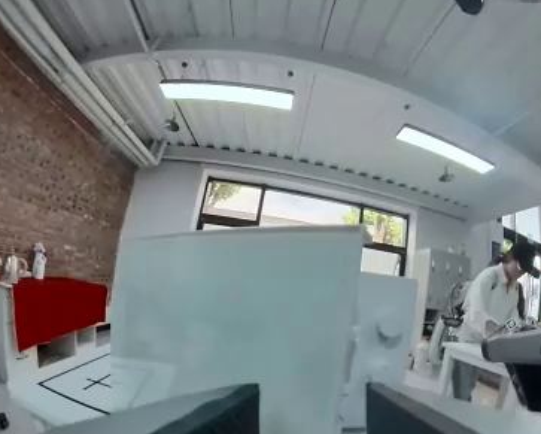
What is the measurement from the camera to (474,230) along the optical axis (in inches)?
130.87

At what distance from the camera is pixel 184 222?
322.1 cm

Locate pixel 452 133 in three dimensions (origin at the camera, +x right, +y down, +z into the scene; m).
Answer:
(1.915, -1.051, 2.028)

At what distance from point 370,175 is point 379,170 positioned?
0.190 m

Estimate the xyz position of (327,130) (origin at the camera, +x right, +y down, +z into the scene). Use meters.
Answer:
(0.639, -1.052, 2.663)

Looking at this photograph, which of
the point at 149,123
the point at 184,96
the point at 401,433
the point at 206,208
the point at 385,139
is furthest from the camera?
the point at 206,208

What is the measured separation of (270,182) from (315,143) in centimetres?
95.6

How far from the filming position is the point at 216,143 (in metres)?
3.369

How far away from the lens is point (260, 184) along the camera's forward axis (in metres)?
3.696

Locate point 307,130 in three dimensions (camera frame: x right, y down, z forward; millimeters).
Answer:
(422, -1060, 2745)

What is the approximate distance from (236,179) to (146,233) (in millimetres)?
1539

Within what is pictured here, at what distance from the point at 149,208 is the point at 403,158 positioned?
3.577 metres

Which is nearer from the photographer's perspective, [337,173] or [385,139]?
[385,139]

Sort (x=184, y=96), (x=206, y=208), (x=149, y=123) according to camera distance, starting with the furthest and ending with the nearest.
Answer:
(x=206, y=208)
(x=149, y=123)
(x=184, y=96)

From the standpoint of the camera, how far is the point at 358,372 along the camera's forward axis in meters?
0.246

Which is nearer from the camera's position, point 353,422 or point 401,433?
point 401,433

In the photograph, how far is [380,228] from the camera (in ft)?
11.562

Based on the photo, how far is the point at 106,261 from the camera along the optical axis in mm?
2793

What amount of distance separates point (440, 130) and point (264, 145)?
2.201 metres

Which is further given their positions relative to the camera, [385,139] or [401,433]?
[385,139]

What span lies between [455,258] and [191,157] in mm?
4250

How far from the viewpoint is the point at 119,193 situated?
3.063 meters

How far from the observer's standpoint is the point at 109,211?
2864mm
